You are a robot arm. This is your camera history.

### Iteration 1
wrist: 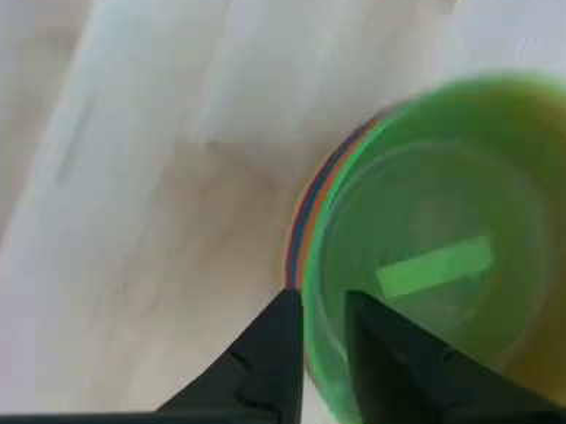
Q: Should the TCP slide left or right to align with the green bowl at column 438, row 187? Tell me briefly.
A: right

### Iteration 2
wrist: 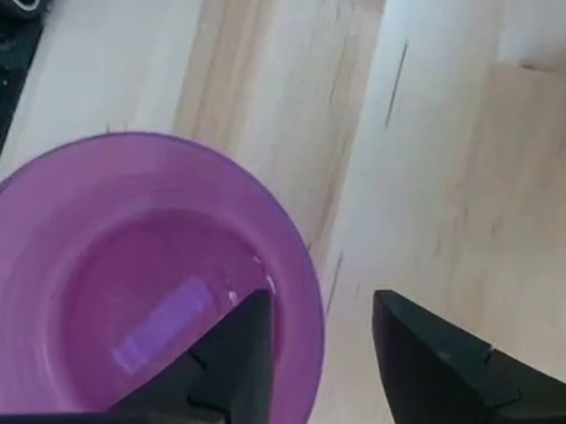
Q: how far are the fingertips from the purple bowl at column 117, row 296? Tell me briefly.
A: Something like 10.3 cm.
